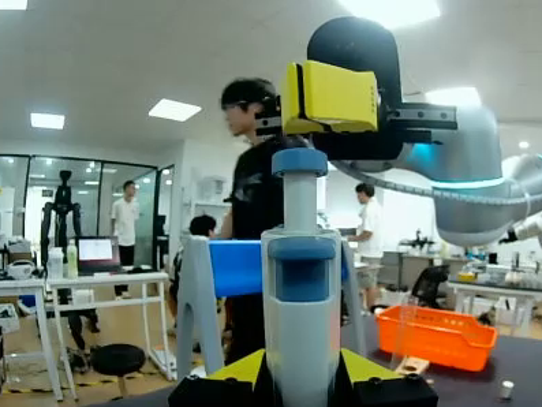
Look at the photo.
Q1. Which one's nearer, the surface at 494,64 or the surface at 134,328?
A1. the surface at 494,64

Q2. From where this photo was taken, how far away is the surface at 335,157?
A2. 0.20 m

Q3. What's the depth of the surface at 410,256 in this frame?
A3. 3.87 m

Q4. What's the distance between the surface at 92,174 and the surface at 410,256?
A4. 5.89 m

